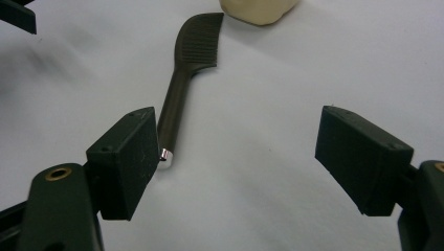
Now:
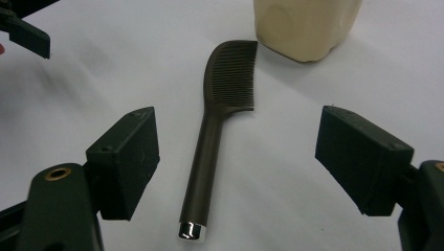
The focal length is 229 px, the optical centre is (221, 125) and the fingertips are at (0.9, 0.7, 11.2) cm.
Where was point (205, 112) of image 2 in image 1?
[175, 70]
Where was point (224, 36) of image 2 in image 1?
[194, 11]
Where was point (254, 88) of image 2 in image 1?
[219, 49]
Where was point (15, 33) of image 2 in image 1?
[1, 12]
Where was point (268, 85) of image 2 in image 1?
[231, 46]
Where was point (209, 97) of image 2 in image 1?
[179, 58]
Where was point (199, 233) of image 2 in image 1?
[166, 157]
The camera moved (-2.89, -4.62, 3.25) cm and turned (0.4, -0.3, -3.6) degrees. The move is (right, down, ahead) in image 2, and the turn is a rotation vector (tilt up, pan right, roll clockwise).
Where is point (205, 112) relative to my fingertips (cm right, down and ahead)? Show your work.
Match in image 1: (175, 70)
Lens distortion: small
With the camera's turn undone = (175, 70) rotated by (-0.4, 0.3, 3.6) degrees = (180, 69)
Shift in y = 69 − 112 = -43 px
Pixels from centre = 69 − 125 = -56 px
Depth = (focal length × move down − pixels from centre × move ahead) / shift = (229 × (-4.62) − (-56) × 3.25) / (-43) = (-1057.98 − (-182)) / (-43) = -875.98 / (-43) = 20.4 cm
Right of the camera = (x − centre x) × depth / focal length = (205 − 221) × 20.4 / 229 = -1.4 cm
Down from the camera = (y − centre y) × depth / focal length = (112 − 125) × 20.4 / 229 = -1.2 cm
From the fingertips = (right, down, depth) − fingertips = (-1.4, -1.2, 20.4) − (0.9, 0.7, 11.2) = (-2.3, -1.9, 9.2) cm
Would closing now pinch that exact spot? no
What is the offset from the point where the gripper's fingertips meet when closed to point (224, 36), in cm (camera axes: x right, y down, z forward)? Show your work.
Match in image 1: (194, 11)
Lens distortion: small
With the camera's turn undone = (194, 11) rotated by (-0.4, 0.3, 3.6) degrees = (202, 12)
Shift in y = 12 − 36 = -24 px
Pixels from centre = 12 − 125 = -113 px
Depth = (focal length × move down − pixels from centre × move ahead) / shift = (229 × (-4.62) − (-113) × 3.25) / (-24) = (-1057.98 − (-367.25)) / (-24) = -690.73 / (-24) = 28.8 cm
Right of the camera ≈ 0.4 cm
Down from the camera ≈ -11.4 cm
From the fingertips = (right, down, depth) − fingertips = (0.4, -11.4, 28.8) − (0.9, 0.7, 11.2) = (-0.5, -12.1, 17.6) cm
Would closing now pinch that exact spot? no
